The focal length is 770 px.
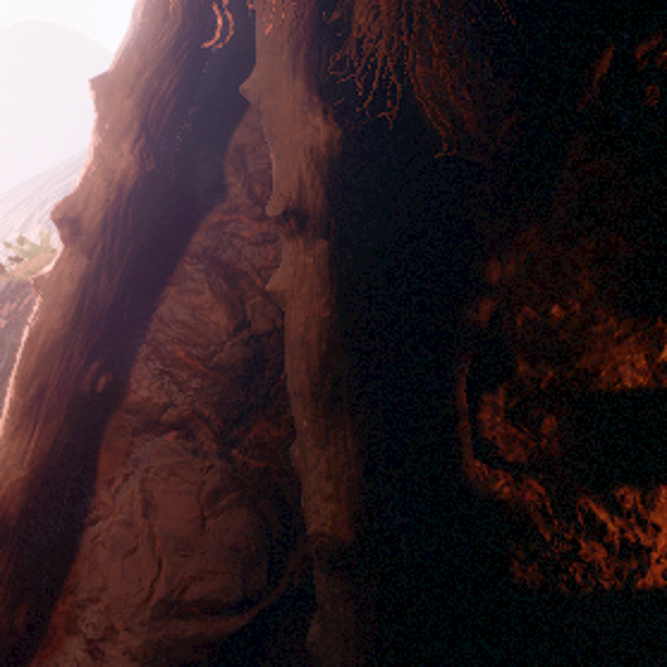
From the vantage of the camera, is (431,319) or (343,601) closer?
(343,601)

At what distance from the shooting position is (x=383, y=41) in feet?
8.29

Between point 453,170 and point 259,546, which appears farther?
point 259,546

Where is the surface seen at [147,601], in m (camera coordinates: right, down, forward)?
(-0.87, 1.19, 3.63)

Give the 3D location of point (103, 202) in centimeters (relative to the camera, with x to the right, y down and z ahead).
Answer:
(-102, -59, 322)

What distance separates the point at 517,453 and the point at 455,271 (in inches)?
34.7

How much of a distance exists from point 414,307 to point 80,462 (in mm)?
1795

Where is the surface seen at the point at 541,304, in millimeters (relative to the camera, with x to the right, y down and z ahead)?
(903, -157, 3548)

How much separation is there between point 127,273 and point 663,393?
243 cm

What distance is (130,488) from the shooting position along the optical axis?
145 inches

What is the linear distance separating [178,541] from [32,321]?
1.21 m

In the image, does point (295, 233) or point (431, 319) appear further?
point (431, 319)

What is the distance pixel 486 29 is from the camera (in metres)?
2.63

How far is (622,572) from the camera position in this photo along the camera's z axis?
3.75m

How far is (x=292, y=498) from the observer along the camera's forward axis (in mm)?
3643

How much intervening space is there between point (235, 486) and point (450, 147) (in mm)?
1808

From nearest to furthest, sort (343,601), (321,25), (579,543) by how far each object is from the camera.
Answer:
(321,25)
(343,601)
(579,543)

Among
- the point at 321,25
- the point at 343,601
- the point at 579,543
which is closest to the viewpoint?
the point at 321,25

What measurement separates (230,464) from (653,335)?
1.94 metres

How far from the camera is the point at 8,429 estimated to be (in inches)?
137

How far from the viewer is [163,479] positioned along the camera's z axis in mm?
3636

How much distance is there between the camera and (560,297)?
352 cm

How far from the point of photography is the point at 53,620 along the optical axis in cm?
384
